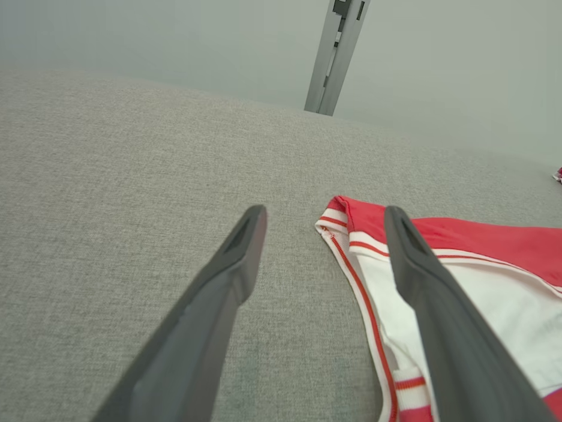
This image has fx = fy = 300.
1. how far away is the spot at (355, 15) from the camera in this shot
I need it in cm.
56.8 cm
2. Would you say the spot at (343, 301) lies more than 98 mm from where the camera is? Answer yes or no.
Yes
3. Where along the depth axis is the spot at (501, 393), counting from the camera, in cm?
4.8 cm
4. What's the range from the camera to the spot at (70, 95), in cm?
31.2 cm
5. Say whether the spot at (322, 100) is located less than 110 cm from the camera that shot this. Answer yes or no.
Yes
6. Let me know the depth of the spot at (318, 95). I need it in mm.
683 mm
